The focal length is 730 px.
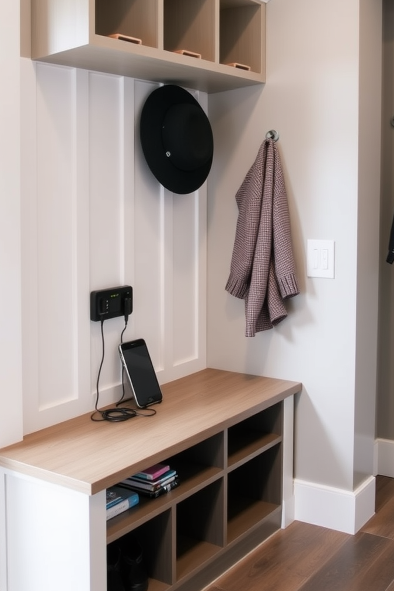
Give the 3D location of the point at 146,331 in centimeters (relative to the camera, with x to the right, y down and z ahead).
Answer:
(-19, 14, 282)

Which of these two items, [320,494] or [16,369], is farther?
[320,494]

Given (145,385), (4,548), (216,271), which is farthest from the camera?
(216,271)

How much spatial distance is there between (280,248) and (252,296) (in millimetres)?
218

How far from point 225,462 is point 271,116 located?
4.46 feet

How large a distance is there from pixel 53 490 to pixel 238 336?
1.26 meters

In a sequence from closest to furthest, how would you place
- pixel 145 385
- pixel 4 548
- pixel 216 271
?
1. pixel 4 548
2. pixel 145 385
3. pixel 216 271

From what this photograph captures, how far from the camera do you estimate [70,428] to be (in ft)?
7.85

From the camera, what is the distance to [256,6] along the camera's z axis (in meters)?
2.84

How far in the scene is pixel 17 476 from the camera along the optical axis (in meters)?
2.12

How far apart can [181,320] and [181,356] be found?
152 millimetres

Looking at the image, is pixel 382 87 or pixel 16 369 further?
pixel 382 87

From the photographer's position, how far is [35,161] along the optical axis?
2.27 meters

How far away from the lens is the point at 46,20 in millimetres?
2175

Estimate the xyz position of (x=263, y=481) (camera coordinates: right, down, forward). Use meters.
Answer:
(0.27, 0.74, 2.94)

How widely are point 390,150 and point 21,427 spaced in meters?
2.01

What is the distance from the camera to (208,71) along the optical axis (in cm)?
253

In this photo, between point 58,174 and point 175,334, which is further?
point 175,334

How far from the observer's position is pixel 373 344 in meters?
3.00

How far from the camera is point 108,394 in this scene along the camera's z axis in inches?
104

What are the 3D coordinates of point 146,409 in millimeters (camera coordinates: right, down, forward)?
(-177, 401, 2593)

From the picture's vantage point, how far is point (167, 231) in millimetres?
2869

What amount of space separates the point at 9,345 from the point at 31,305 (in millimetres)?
170
